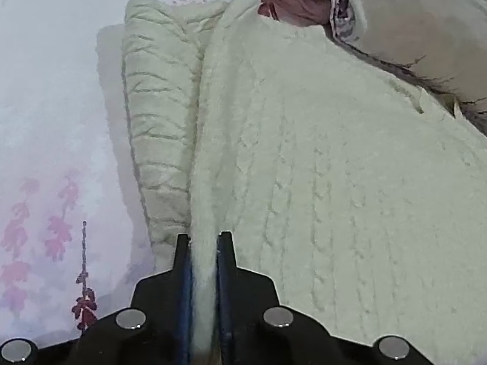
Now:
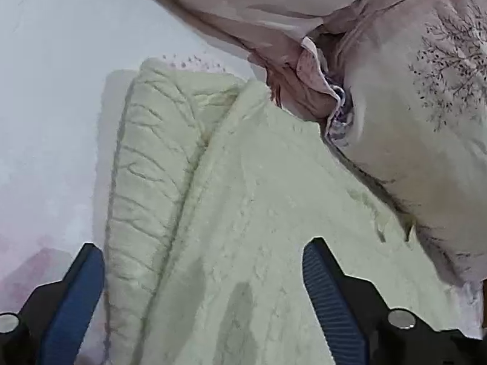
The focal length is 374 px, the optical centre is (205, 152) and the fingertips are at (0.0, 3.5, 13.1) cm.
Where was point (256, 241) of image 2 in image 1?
[278, 113]
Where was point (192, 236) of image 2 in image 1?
[213, 127]
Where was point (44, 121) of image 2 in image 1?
[48, 80]
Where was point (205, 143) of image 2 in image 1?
[203, 53]
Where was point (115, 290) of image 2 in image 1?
[150, 202]
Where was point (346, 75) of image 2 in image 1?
out of view
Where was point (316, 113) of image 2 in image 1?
[318, 19]
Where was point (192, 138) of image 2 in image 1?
[189, 52]
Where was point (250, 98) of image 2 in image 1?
[238, 7]
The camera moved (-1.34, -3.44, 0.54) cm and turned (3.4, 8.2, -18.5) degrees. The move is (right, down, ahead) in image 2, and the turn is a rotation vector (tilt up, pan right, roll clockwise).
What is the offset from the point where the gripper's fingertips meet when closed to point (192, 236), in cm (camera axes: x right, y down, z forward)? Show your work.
In image 1: (213, 127)
Lens distortion: small
Without the rotation = (213, 127) rotated by (-3.4, -8.2, 18.5) degrees = (164, 144)
Shift in y = 144 - 236 = -92 px
Pixels from centre = 144 - 152 = -8 px
Depth = (focal length × move down - pixels from centre × move ahead) / shift = (374 × (-3.44) - (-8) × 0.54) / (-92) = (-1286.56 - (-4.32)) / (-92) = -1282.24 / (-92) = 13.9 cm
Right of the camera = (x - centre x) × depth / focal length = (192 - 205) × 13.9 / 374 = -0.5 cm
Down from the camera = (y - centre y) × depth / focal length = (236 - 152) × 13.9 / 374 = 3.1 cm
From the fingertips = (right, down, depth) - fingertips = (-0.5, 3.1, 13.9) - (0.0, 3.5, 13.1) = (-0.5, -0.4, 0.8) cm
Between the fingers? maybe
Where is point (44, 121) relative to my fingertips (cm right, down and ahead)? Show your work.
In image 1: (48, 80)
Lens distortion: too large to triangulate
Depth ≈ 13.9 cm
Right of the camera ≈ -6.4 cm
Down from the camera ≈ -1.2 cm
From the fingertips = (right, down, depth) - fingertips = (-6.4, -1.2, 13.9) - (0.0, 3.5, 13.1) = (-6.4, -4.7, 0.8) cm
Between the fingers? no
